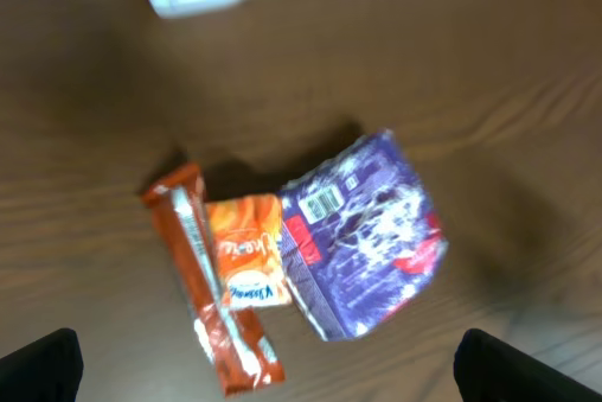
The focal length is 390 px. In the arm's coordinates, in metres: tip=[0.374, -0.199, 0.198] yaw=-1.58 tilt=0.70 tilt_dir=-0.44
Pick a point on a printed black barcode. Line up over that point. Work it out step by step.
Printed black barcode: pixel (319, 205)
Where the gripper would land: (169, 302)
Error right in the image ≈ 0.094 m
Error up in the image ≈ 0.072 m
Image right, in the arm's axes = (cos(yaw), sin(yaw)) = (cos(-1.58), sin(-1.58)) = (-0.009, -1.000)
Image up, in the arm's axes = (-sin(yaw), cos(yaw)) = (1.000, -0.009)
Move = error right · image right + error up · image up = 0.094 · (-0.009, -1.000) + 0.072 · (1.000, -0.009) = (0.071, -0.095) m
Goal = tip + move = (0.374, -0.199) + (0.071, -0.095) = (0.445, -0.294) m
Length of the move = √(0.071² + (-0.095)²) = 0.119 m
Lined up to begin with (within 0.02 m)? 0.119 ≥ 0.02, so no
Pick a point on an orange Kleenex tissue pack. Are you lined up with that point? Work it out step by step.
Orange Kleenex tissue pack: pixel (243, 218)
Where the gripper would land: (169, 302)
Error right in the image ≈ 0.037 m
Error up in the image ≈ 0.057 m
Image right, in the arm's axes = (cos(yaw), sin(yaw)) = (cos(-1.58), sin(-1.58)) = (-0.009, -1.000)
Image up, in the arm's axes = (-sin(yaw), cos(yaw)) = (1.000, -0.009)
Move = error right · image right + error up · image up = 0.037 · (-0.009, -1.000) + 0.057 · (1.000, -0.009) = (0.057, -0.038) m
Goal = tip + move = (0.374, -0.199) + (0.057, -0.038) = (0.431, -0.237) m
Length of the move = √(0.057² + (-0.038)²) = 0.069 m
Lined up (within 0.02 m)? 0.069 ≥ 0.02, so no
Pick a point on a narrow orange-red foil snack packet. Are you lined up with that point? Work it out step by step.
Narrow orange-red foil snack packet: pixel (235, 343)
Where the gripper would land: (169, 302)
Error right in the image ≈ 0.044 m
Error up in the image ≈ -0.027 m
Image right, in the arm's axes = (cos(yaw), sin(yaw)) = (cos(-1.58), sin(-1.58)) = (-0.009, -1.000)
Image up, in the arm's axes = (-sin(yaw), cos(yaw)) = (1.000, -0.009)
Move = error right · image right + error up · image up = 0.044 · (-0.009, -1.000) + (-0.027) · (1.000, -0.009) = (-0.027, -0.044) m
Goal = tip + move = (0.374, -0.199) + (-0.027, -0.044) = (0.347, -0.243) m
Length of the move = √((-0.027)² + (-0.044)²) = 0.052 m
Lined up (within 0.02 m)? 0.052 ≥ 0.02, so no
